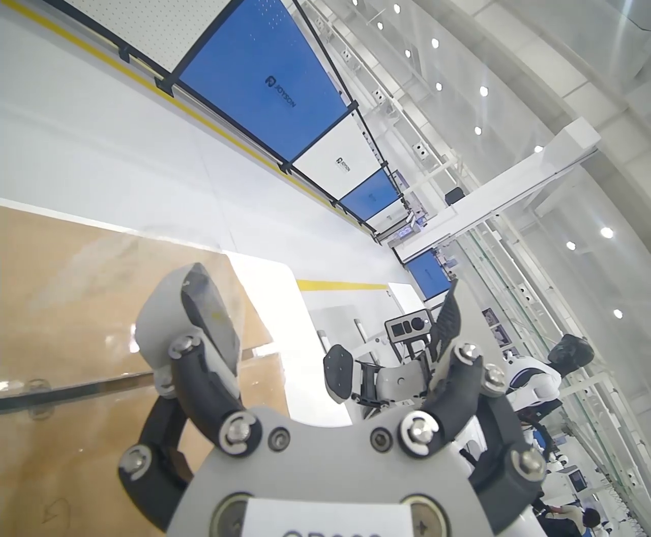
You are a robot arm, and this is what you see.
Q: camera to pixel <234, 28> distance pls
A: 1.6 m
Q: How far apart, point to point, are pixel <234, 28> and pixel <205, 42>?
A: 0.2 m
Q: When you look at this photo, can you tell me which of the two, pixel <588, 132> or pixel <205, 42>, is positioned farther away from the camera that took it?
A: pixel <588, 132>
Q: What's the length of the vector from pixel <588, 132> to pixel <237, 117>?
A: 7.4 m
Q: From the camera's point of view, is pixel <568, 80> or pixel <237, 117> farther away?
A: pixel <568, 80>
